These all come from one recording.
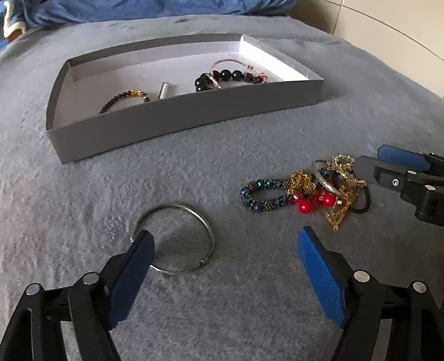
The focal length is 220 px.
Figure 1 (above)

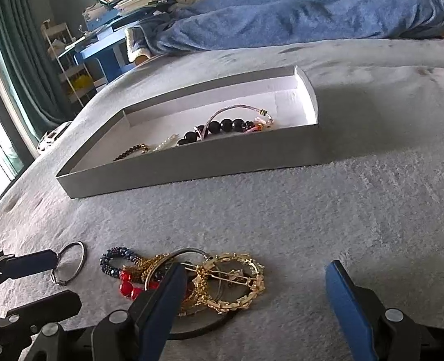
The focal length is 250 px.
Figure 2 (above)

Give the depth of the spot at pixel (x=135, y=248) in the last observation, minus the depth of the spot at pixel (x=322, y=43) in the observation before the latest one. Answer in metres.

-0.375 meters

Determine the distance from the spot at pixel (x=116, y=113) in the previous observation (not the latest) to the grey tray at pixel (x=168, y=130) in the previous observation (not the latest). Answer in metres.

0.049 meters

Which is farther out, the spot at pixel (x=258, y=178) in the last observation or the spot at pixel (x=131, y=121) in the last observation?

The spot at pixel (x=131, y=121) in the last observation

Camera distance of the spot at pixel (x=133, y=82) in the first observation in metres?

0.246 meters

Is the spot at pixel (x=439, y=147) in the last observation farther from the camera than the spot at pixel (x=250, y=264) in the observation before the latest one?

Yes

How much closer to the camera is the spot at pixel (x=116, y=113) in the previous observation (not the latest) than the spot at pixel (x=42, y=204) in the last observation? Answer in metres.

0.165 meters

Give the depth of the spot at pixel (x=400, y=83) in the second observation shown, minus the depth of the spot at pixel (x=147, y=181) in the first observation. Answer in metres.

0.139 meters

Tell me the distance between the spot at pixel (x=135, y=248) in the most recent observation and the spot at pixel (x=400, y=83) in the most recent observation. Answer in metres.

0.402 meters

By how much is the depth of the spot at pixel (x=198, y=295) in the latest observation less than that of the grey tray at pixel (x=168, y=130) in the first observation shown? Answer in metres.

0.056 meters

